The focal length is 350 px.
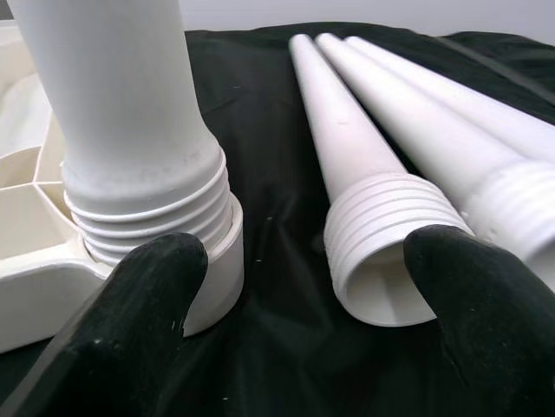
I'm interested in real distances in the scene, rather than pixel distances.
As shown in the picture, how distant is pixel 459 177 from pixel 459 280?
10.5 cm

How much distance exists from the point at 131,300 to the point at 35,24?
0.214 ft

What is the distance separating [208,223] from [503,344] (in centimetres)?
8.6

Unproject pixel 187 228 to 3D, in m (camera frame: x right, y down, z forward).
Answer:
(-0.028, 0.008, 0.112)

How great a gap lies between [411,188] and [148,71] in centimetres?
9.7

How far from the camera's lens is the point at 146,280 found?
0.229ft

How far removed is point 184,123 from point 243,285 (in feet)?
0.267

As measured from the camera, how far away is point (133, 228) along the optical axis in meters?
0.105

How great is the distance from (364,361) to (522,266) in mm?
76

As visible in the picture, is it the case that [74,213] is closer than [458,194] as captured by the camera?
Yes

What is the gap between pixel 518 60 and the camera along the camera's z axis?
1.423 feet

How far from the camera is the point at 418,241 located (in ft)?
0.316

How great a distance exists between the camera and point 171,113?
0.325 ft

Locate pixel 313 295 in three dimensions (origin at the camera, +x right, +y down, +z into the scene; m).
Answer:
(0.015, 0.038, 0.148)

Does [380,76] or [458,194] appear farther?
[380,76]

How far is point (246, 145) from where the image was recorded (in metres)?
0.248

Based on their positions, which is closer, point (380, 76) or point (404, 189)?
point (404, 189)

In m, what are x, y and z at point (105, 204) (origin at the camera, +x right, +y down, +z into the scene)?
(-0.049, 0.000, 0.101)

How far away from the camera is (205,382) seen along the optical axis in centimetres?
12.5

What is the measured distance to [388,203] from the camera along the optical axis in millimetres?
126

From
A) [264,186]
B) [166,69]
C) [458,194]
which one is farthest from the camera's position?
[264,186]

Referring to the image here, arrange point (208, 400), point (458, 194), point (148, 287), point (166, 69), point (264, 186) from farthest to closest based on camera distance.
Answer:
point (264, 186) → point (458, 194) → point (208, 400) → point (166, 69) → point (148, 287)

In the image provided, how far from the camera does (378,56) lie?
0.318 metres
